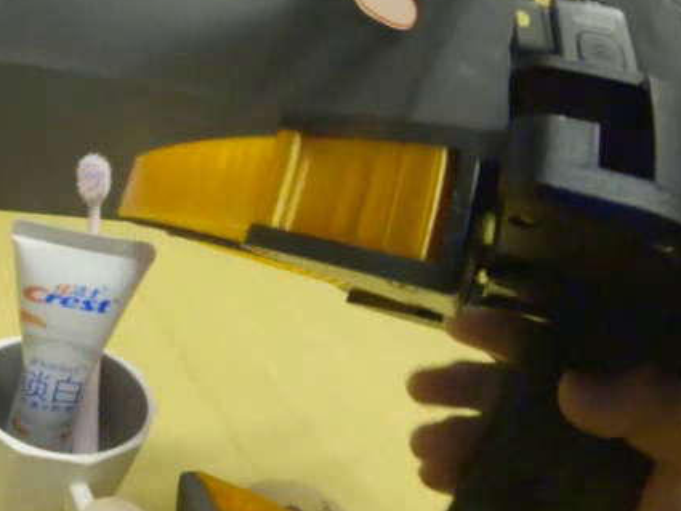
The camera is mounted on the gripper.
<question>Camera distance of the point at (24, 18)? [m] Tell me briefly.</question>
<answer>From the lens, the point at (24, 18) is about 0.444 meters away.</answer>
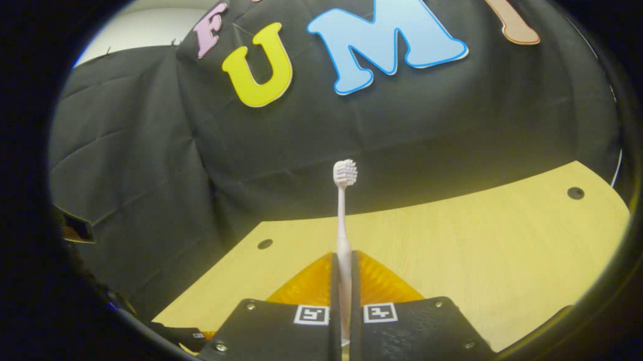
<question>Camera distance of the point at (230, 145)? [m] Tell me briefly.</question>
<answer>From the lens, the point at (230, 145) is about 0.825 meters away.</answer>
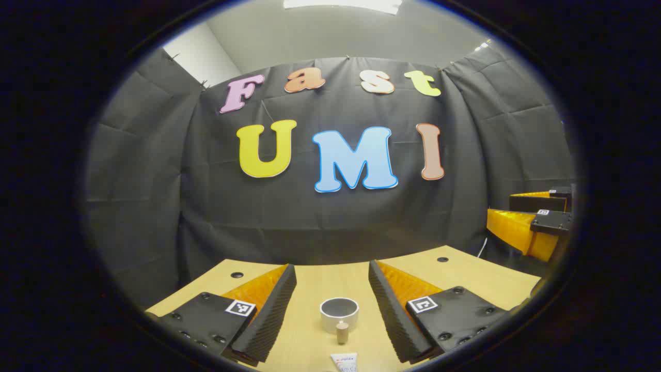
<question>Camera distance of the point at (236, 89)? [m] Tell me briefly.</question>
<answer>From the lens, the point at (236, 89) is about 0.471 meters away.</answer>
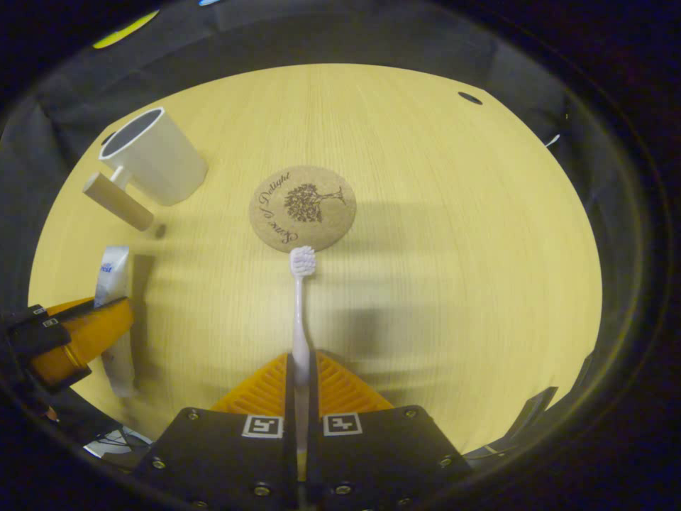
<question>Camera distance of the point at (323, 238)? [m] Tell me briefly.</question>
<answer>From the lens, the point at (323, 238) is about 0.168 meters away.</answer>
